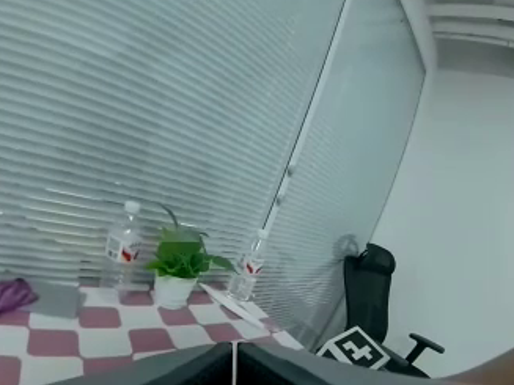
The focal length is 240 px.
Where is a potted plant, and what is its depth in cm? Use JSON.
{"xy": [184, 260], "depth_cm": 51.2}
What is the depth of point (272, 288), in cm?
103.4
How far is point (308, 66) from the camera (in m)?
0.691
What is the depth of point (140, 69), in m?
0.442
